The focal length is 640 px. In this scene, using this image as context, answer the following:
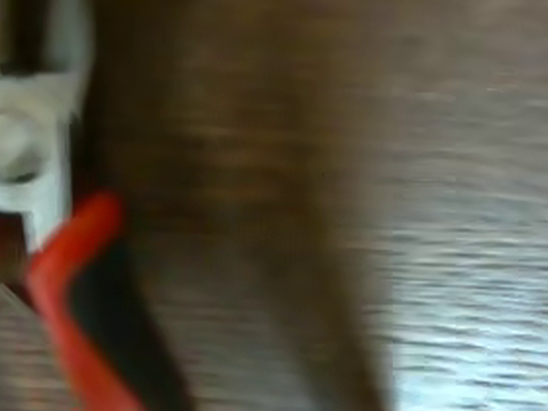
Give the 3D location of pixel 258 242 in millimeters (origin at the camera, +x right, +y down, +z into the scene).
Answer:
(-2, 5, 84)

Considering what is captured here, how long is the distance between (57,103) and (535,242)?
2.43 inches

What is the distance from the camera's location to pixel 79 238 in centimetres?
7.2

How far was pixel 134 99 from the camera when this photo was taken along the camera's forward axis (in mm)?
76

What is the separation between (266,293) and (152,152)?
0.024 metres

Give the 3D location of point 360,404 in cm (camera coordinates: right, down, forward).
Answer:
(1.2, 2.9, 9.3)

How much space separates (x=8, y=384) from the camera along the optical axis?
0.293ft

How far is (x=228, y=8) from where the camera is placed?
74 mm

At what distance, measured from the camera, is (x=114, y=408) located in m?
0.077

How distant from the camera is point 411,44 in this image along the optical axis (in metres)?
0.077

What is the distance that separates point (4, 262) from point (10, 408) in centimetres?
2.6

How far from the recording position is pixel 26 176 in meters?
0.068

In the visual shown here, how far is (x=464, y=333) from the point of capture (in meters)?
0.090

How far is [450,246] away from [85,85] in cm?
5.0

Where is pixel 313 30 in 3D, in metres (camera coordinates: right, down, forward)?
(0.004, -0.020, 0.075)

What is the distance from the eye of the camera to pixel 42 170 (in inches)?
2.68
